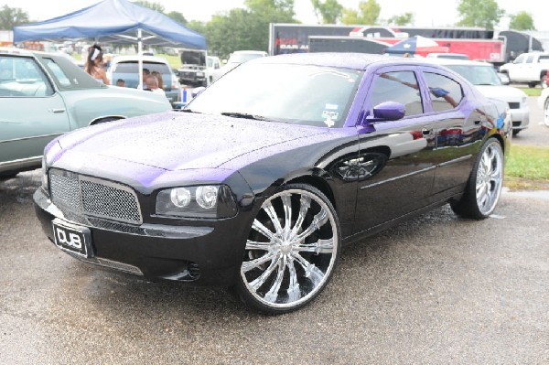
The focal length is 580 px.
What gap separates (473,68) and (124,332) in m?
10.3

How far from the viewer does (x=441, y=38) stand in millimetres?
31203

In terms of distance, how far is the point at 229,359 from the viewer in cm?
286

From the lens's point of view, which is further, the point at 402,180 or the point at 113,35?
the point at 113,35

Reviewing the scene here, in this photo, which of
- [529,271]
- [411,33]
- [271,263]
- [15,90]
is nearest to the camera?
[271,263]

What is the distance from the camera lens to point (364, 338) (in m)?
3.12

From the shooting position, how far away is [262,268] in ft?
11.0

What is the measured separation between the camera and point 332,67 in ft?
14.3

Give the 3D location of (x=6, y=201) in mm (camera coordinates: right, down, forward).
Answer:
(-2693, 193, 5809)

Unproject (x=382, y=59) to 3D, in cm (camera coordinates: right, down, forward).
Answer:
(86, -98, 457)

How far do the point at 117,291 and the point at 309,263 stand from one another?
48.0 inches

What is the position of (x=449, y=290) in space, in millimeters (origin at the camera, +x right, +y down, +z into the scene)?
(1158, 713, 3814)

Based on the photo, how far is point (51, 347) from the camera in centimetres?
293

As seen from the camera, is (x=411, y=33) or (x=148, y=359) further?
(x=411, y=33)

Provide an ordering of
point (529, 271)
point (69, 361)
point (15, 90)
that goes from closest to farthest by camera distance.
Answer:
point (69, 361) → point (529, 271) → point (15, 90)

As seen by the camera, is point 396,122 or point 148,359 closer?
point 148,359

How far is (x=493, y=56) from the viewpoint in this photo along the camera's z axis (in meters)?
31.4

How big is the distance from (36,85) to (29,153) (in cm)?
78

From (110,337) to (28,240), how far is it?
196cm

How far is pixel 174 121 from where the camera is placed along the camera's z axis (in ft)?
13.4

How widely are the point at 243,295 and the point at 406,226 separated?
251cm

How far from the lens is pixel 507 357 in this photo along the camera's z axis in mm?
2947

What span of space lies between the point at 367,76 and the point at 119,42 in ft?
35.7
